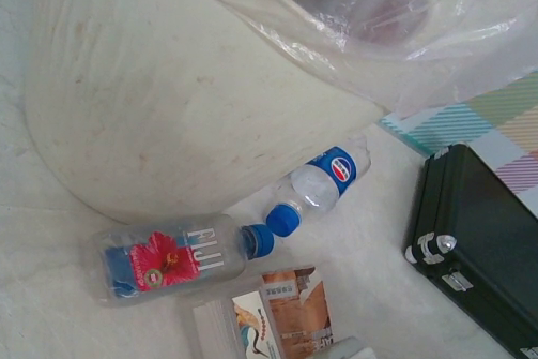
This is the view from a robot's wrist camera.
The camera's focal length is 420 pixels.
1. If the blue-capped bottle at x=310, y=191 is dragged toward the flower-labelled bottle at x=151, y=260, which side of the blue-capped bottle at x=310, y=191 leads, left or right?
left
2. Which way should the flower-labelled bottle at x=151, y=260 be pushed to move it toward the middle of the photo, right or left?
right
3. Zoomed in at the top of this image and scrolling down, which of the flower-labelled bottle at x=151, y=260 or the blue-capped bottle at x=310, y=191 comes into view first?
the blue-capped bottle
